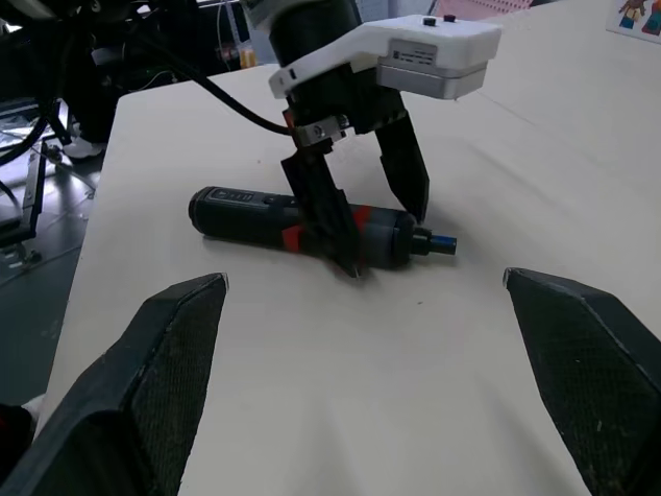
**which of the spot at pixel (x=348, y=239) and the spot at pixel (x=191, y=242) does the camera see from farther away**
spot at pixel (x=191, y=242)

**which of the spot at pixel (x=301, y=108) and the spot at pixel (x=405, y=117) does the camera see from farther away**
spot at pixel (x=405, y=117)

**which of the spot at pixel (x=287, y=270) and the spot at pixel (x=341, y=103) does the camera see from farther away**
spot at pixel (x=287, y=270)

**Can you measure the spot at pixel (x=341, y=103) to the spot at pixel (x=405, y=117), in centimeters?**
5.6

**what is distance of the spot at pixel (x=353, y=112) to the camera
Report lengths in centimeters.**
20.5

